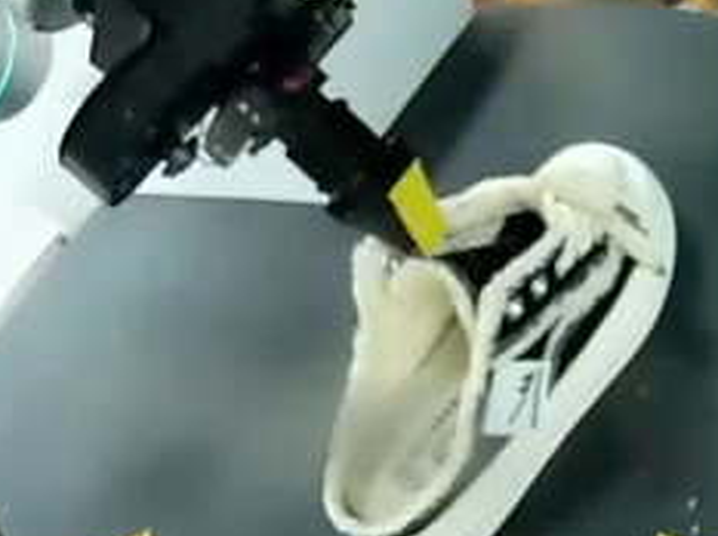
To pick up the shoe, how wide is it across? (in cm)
13.6 centimeters
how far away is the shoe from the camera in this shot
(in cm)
26.2 centimeters
